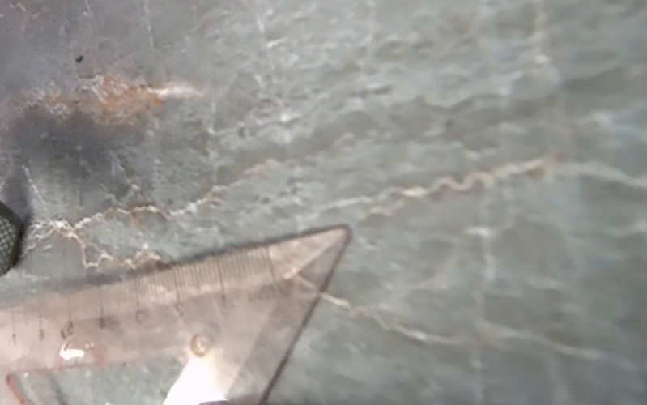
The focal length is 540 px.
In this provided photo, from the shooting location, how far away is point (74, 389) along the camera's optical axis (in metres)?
0.117

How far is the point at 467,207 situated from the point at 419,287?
12 millimetres

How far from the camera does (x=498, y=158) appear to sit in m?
0.081

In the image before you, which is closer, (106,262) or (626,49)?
(626,49)

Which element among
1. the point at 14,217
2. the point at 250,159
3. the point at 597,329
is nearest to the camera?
the point at 597,329

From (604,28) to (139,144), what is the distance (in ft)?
0.258

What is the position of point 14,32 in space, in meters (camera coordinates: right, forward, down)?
(-0.087, 0.137, -0.046)

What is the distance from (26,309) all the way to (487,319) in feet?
0.347

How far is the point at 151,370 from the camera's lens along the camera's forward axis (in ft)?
0.348

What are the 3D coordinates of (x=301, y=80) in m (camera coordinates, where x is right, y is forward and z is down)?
(-0.004, 0.095, -0.019)

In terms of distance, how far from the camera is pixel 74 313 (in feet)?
0.388

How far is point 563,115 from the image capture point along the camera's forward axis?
78 mm

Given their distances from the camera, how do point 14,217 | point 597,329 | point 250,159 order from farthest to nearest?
point 14,217, point 250,159, point 597,329

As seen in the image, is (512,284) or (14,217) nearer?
(512,284)

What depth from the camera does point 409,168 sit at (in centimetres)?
8.6

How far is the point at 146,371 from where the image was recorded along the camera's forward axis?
107 millimetres

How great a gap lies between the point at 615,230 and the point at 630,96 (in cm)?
1.4

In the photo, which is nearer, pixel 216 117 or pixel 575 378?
pixel 575 378

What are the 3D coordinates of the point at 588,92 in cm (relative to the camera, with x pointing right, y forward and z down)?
(2.9, 7.7, -1.3)

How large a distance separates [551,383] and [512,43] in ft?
0.130

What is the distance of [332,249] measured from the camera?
91mm

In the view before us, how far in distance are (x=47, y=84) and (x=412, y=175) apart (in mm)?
96

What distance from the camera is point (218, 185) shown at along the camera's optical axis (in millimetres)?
101
